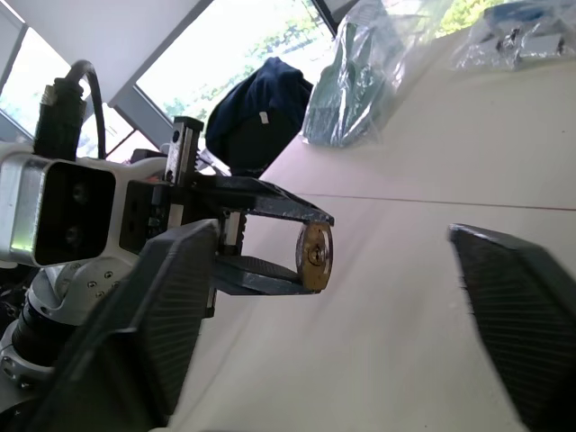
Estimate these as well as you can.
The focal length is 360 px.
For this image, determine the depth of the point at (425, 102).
44.6cm.
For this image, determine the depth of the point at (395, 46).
49.4cm.
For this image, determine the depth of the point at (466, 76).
42.2cm.
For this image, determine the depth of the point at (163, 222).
17.3cm.
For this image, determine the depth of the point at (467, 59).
40.6cm.
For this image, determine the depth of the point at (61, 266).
21.6cm.
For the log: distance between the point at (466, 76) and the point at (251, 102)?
58.2cm.
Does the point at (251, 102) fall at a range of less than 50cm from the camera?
Nope.
